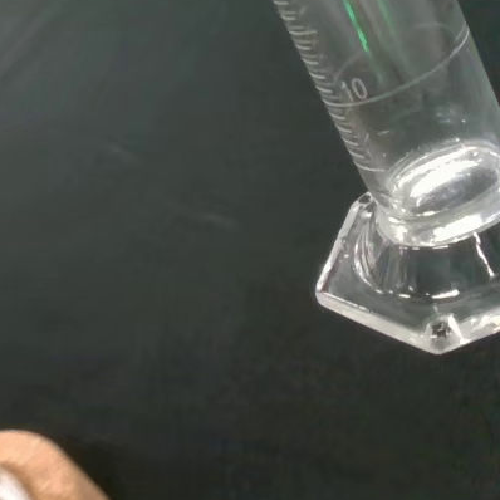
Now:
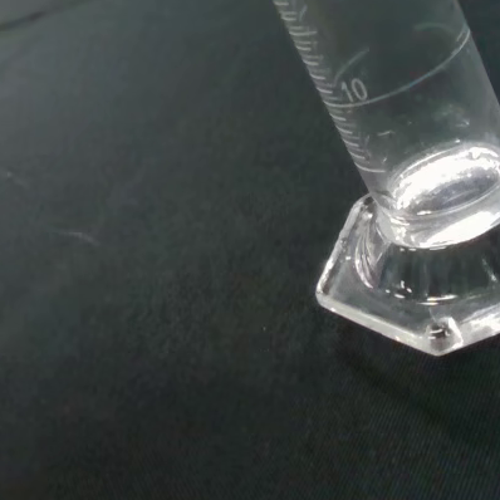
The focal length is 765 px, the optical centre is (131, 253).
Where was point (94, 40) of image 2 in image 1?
[156, 7]
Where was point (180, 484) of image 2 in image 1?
[372, 425]
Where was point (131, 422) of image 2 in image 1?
[318, 380]
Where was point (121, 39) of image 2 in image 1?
[186, 10]
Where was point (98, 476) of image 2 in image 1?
[303, 419]
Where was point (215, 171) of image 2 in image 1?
[328, 167]
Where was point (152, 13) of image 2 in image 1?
out of view
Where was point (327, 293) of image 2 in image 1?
moved
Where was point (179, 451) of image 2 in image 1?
[365, 402]
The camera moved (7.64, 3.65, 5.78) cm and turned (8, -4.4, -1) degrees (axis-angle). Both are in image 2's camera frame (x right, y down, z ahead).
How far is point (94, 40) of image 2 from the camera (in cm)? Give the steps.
Match in image 1: (156, 7)
Lens distortion: small
Without the rotation = (156, 7) rotated by (-8, 4.4, 1) degrees = (217, 120)
Shift in x = 217 − 94 = 123 px
Pixels from centre = 217 − 131 = 86 px
Depth = (focal length × move right − pixels from centre × move ahead) ÷ shift = (765 × 7.64 − 86 × 5.78) ÷ 123 = (5844.6 − 497.08) ÷ 123 = 5347.52 ÷ 123 = 43.5 cm
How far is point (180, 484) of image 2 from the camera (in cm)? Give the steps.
Match in image 1: (372, 425)
Lens distortion: small
Without the rotation = (372, 425) rotated by (-8, 4.4, 1) degrees = (446, 554)
Shift in x = 446 − 180 = 266 px
Pixels from centre = 446 − 131 = 315 px
Depth = (focal length × move right − pixels from centre × move ahead) ÷ shift = (765 × 7.64 − 315 × 5.78) ÷ 266 = (5844.6 − 1820.7) ÷ 266 = 4023.9 ÷ 266 = 15.1 cm
